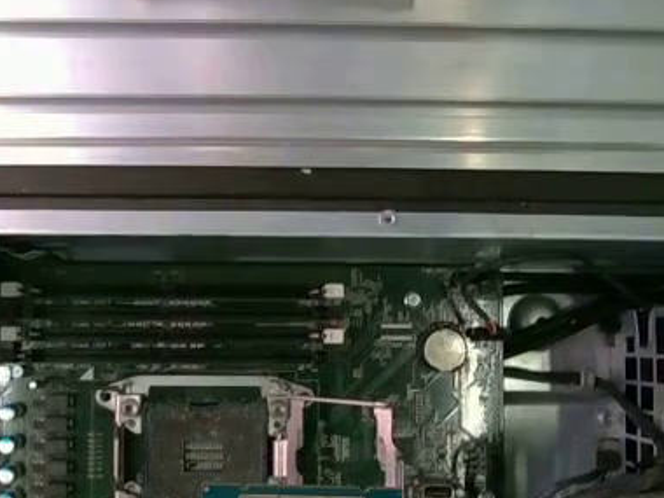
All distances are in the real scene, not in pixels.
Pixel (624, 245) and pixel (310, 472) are eighteen centimetres apart.
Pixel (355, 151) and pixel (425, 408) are thirteen centimetres apart.
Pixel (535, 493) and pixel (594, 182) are twenty-one centimetres apart.
